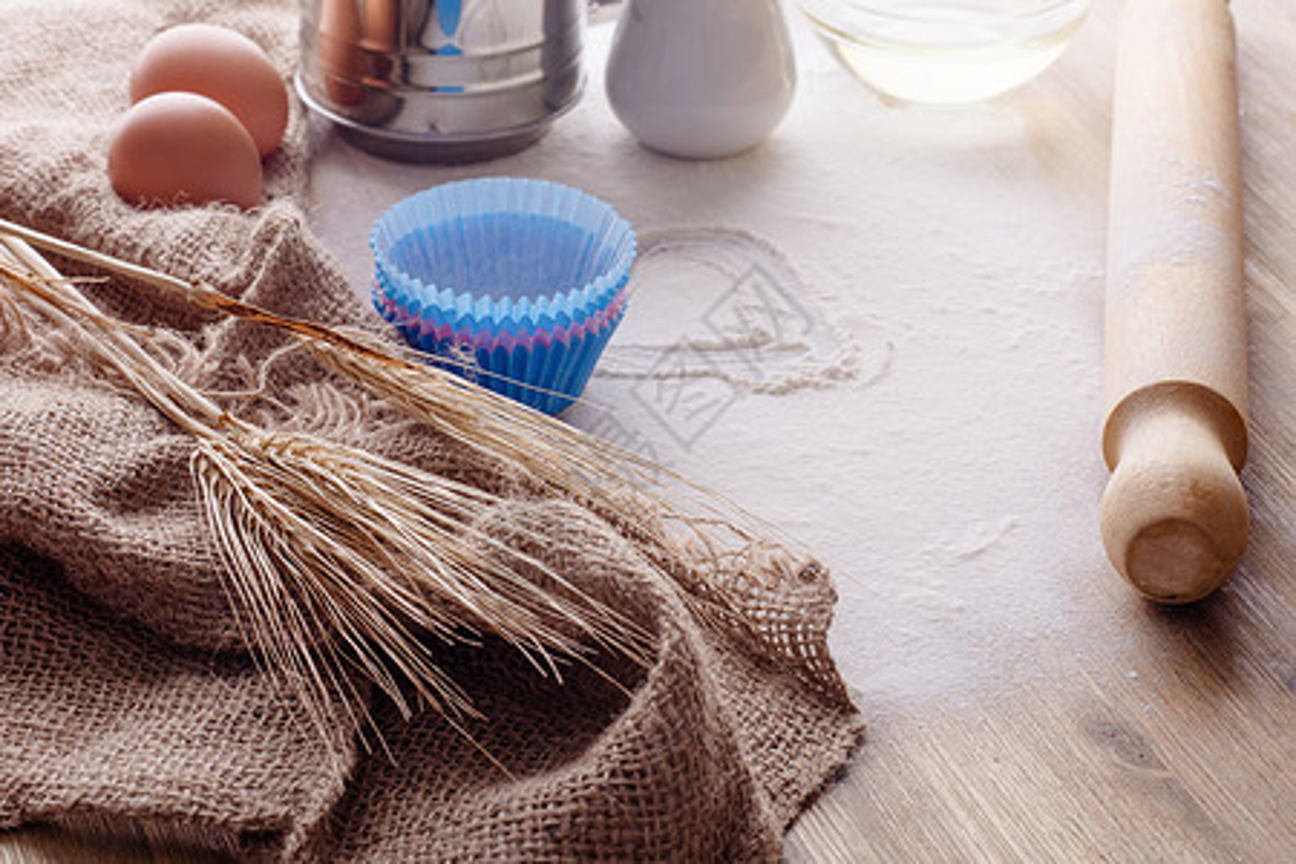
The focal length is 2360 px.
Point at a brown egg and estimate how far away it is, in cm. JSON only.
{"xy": [217, 76], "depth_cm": 76.1}
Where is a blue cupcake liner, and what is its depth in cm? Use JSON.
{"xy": [502, 254], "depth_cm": 72.1}
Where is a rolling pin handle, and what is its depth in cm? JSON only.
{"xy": [1173, 493], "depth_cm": 62.2}
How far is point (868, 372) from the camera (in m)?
0.730
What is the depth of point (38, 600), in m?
0.612
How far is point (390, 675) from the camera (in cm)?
59.2
